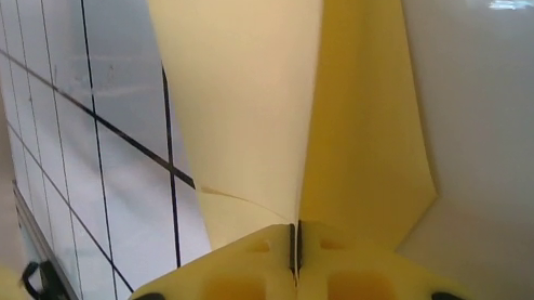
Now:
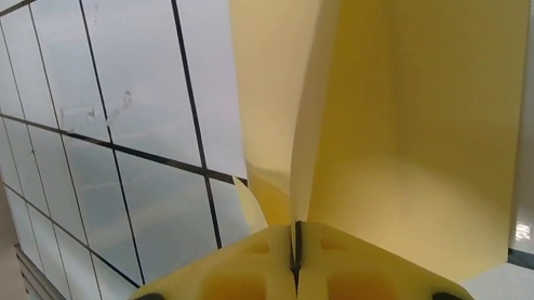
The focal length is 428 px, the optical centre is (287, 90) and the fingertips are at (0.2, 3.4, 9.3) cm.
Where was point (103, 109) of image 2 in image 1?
[89, 77]
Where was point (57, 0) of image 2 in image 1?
out of view
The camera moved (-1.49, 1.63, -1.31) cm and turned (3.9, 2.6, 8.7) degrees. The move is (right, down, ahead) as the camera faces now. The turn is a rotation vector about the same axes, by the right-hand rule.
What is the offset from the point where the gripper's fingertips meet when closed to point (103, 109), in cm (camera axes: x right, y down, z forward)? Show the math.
Same point in image 1: (89, 77)
Lens distortion: small
Without the rotation = (89, 77) rotated by (-3.9, -2.6, -8.7) degrees = (67, 138)
Disparity in x = 67 - 103 = -36 px
Pixels from centre = 67 - 287 = -220 px
Depth = (focal length * move right - pixels from centre * move ahead) / disparity = (428 * (-1.49) - (-220) * (-1.31)) / (-36) = (-637.72 - 288.2) / (-36) = -925.92 / (-36) = 25.7 cm
Right of the camera = (x - centre x) * depth / focal length = (103 - 287) * 25.7 / 428 = -11.0 cm
Down from the camera = (y - centre y) * depth / focal length = (109 - 90) * 25.7 / 428 = 1.1 cm
Offset = (right, down, depth) - fingertips = (-11.0, 1.1, 25.7) - (0.2, 3.4, 9.3) = (-11.2, -2.3, 16.4) cm
Between the fingers? no
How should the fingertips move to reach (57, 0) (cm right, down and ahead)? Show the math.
Same point in image 1: out of view, so can't triangulate
Depth: about 27.0 cm
Right of the camera = (x - centre x) * depth / focal length = (57 - 287) * 27.0 / 428 = -14.5 cm
Down from the camera = (y - centre y) * depth / focal length = (0 - 90) * 27.0 / 428 = -5.7 cm
Offset = (right, down, depth) - fingertips = (-14.5, -5.7, 27.0) - (0.2, 3.4, 9.3) = (-14.7, -9.1, 17.7) cm
Between the fingers? no
